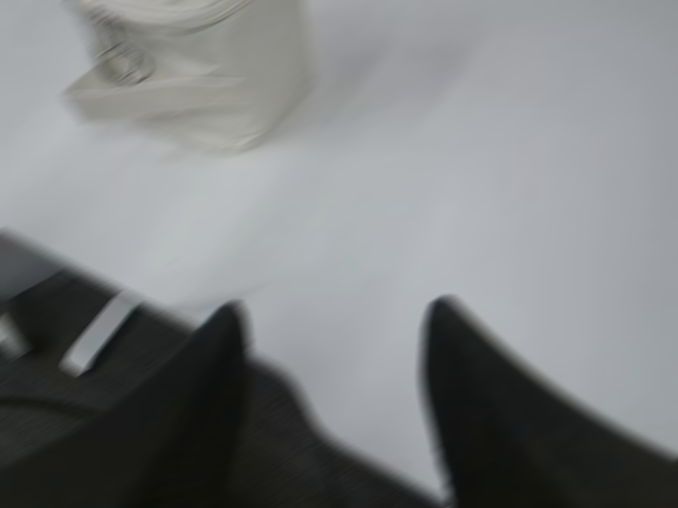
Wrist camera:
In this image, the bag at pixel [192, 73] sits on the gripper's left.
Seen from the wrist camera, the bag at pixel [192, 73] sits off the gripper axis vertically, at 20 millimeters up.
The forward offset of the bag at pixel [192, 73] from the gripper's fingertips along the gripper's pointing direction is 319 millimeters.
